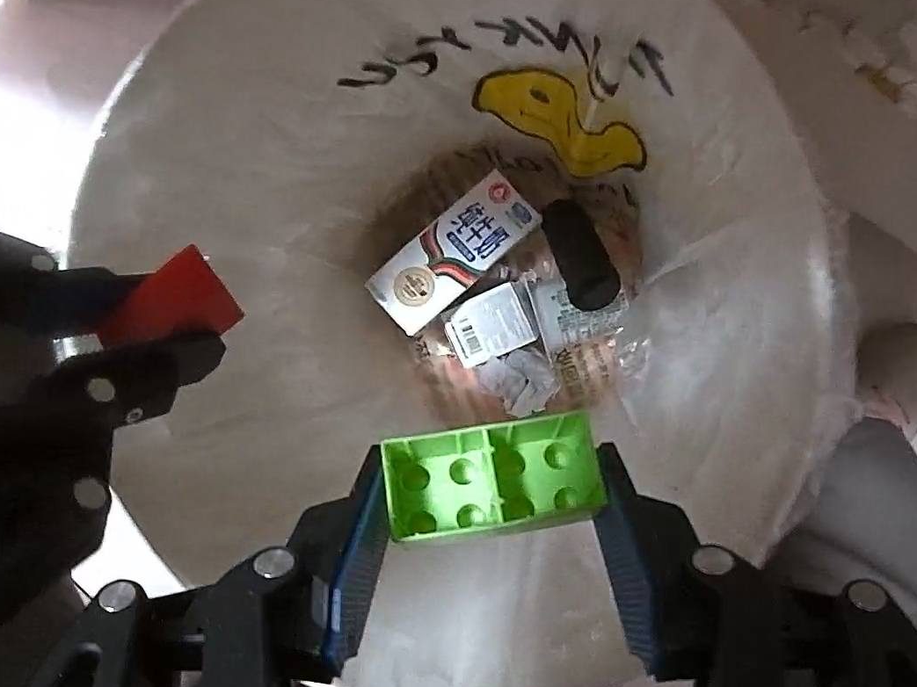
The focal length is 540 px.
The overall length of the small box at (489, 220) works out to 115 mm.
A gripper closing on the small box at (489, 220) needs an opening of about 49 mm.
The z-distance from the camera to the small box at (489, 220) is 349 mm.
